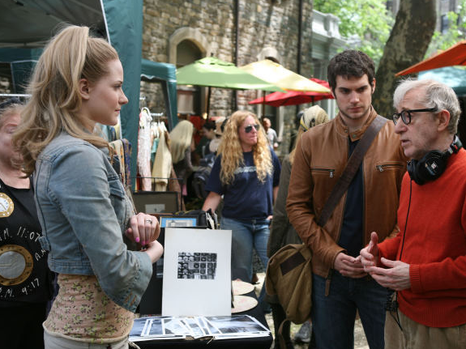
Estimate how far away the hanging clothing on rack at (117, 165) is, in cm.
394.1
